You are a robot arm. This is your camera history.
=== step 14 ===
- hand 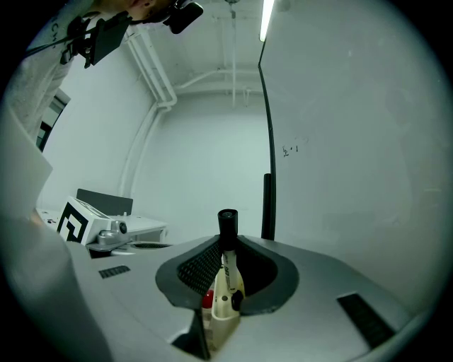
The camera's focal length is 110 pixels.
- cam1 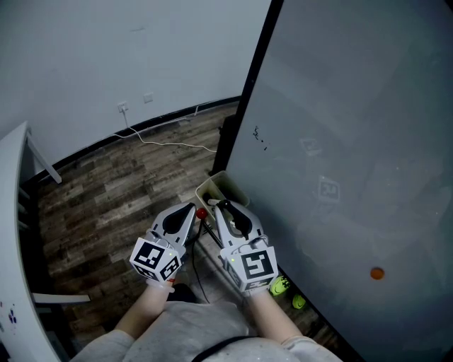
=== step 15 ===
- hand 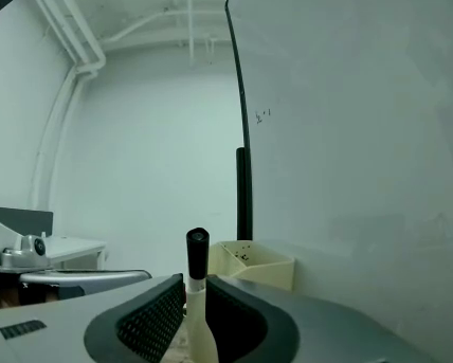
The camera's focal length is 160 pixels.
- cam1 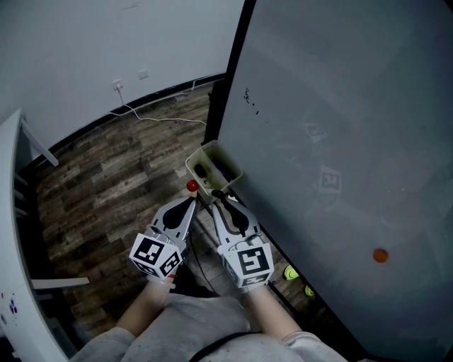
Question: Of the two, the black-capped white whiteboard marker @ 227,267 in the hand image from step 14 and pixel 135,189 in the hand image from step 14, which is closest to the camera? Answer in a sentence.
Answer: The black-capped white whiteboard marker @ 227,267 in the hand image from step 14 is nearer the lens.

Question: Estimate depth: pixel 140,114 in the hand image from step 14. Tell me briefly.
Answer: Somewhere near 1.43 meters.

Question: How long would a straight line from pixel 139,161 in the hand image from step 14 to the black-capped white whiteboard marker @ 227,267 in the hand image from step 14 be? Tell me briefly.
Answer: Around 2.14 meters, point to point.

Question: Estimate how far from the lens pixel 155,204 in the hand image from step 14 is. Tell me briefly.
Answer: About 1.54 meters.

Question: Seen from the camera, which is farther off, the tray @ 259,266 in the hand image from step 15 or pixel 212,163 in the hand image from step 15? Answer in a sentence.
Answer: Pixel 212,163 in the hand image from step 15, it's more distant.

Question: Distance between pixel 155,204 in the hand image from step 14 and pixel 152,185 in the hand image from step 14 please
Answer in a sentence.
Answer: I get 0.33 meters.

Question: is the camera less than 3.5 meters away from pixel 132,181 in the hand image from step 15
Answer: yes

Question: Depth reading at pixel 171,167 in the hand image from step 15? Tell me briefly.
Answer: 1.58 meters, roughly.

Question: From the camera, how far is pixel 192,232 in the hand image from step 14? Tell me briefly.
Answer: Maybe 1.45 meters.

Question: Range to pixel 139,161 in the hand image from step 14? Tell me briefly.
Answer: 1.54 meters or so.

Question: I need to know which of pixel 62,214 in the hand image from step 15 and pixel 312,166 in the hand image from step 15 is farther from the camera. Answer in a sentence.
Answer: Pixel 62,214 in the hand image from step 15 is further.

